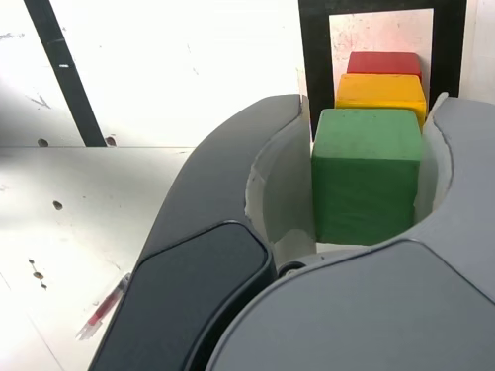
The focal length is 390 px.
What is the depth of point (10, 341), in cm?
48.7
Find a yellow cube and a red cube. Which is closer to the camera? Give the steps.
Yellow cube: at (361, 90), depth ≈ 18.3 cm
Red cube: at (363, 62), depth ≈ 22.3 cm
Compare the depths: 18.3 < 22.3
Answer: yellow cube
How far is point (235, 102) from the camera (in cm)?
27.3
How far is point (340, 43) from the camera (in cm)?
24.2
